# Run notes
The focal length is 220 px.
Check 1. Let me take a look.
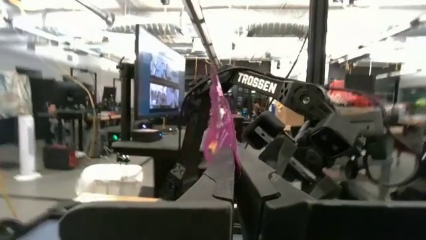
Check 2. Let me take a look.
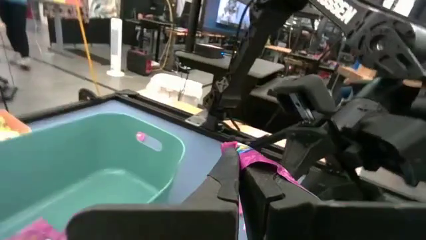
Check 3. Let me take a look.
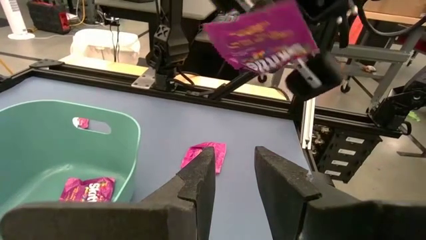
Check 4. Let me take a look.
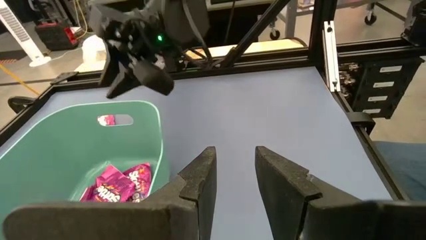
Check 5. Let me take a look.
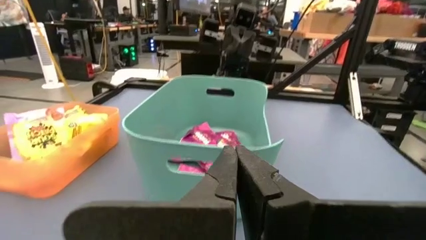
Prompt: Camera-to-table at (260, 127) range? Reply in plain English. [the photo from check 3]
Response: In camera coordinates, the table at (260, 127) has a depth of 0.53 m.

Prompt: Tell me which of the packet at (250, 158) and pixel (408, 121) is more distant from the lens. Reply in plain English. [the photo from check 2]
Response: Of the packet at (250, 158) and pixel (408, 121), the one farther from the camera is pixel (408, 121).

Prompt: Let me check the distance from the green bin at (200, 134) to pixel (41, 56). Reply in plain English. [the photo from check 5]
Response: The estimated distance from pixel (41, 56) to the green bin at (200, 134) is 4.01 m.

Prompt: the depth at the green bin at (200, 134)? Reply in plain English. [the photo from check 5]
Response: The green bin at (200, 134) sits 0.44 m from the camera.

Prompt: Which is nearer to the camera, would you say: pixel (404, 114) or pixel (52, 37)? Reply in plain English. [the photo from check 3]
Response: Out of pixel (404, 114) and pixel (52, 37), closest to the camera is pixel (404, 114).

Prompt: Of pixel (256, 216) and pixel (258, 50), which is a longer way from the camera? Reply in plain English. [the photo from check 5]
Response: Of pixel (256, 216) and pixel (258, 50), the one sitting further away is pixel (258, 50).

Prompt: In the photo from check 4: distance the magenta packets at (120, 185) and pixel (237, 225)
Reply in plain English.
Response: The distance of the magenta packets at (120, 185) from pixel (237, 225) is about 0.19 m.

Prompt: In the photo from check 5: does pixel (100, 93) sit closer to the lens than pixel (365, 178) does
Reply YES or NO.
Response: NO

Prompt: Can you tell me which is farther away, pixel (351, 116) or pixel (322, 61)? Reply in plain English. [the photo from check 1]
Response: For pixel (351, 116) versus pixel (322, 61), the deeper object is pixel (322, 61).

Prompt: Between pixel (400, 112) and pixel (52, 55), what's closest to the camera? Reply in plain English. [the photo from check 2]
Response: Pixel (400, 112) and pixel (52, 55) differ in depth, and the closer of them is pixel (400, 112).

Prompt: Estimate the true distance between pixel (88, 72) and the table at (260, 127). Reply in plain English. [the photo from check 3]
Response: Measured point to point, pixel (88, 72) and the table at (260, 127) are 0.52 m apart.

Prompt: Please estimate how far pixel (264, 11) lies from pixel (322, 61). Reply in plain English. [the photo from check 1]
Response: Taking depth into account, pixel (264, 11) and pixel (322, 61) are 4.25 m apart.

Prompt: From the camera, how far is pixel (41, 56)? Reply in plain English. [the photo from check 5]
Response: The estimated depth of pixel (41, 56) from the camera is 3.29 m.

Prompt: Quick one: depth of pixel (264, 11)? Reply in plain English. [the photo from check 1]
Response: From the lens, pixel (264, 11) is about 4.19 m away.

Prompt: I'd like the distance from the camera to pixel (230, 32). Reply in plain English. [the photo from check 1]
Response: Pixel (230, 32) is at a depth of 4.62 m.

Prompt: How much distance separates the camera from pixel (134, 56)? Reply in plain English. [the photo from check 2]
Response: The z-distance from the camera to pixel (134, 56) is 4.11 m.

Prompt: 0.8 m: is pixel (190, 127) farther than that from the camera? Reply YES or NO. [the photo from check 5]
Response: NO

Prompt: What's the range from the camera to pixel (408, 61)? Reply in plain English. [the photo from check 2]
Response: The camera is separated from pixel (408, 61) by 0.23 m.

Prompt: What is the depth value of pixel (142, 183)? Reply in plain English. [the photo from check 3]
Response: In camera coordinates, pixel (142, 183) has a depth of 0.36 m.

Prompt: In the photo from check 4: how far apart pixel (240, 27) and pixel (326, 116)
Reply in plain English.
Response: Between pixel (240, 27) and pixel (326, 116), the distance is 0.59 m.

